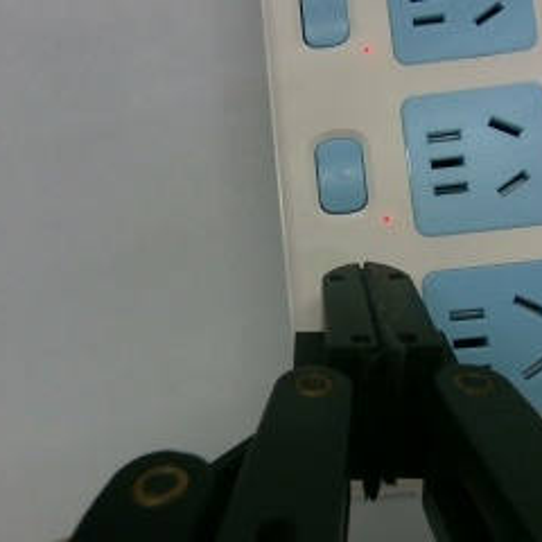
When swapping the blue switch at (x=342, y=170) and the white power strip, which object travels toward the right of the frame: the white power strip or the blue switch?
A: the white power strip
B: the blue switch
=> B: the blue switch
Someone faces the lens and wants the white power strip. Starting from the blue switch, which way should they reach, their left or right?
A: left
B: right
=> A: left
